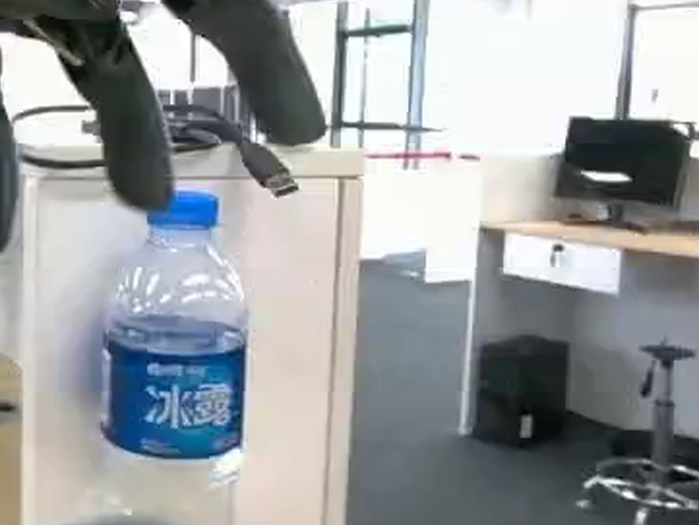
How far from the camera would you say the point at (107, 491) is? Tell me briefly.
That's 37.2 centimetres.
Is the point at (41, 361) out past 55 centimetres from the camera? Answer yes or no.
No
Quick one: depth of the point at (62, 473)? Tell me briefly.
38.7 centimetres or so.
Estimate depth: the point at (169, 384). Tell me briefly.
Somewhere near 34.7 centimetres.
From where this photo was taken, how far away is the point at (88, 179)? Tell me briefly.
Around 37.0 centimetres.
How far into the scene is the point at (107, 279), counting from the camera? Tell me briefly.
Maybe 38.3 centimetres.
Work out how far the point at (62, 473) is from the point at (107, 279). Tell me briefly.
Just about 9.5 centimetres.
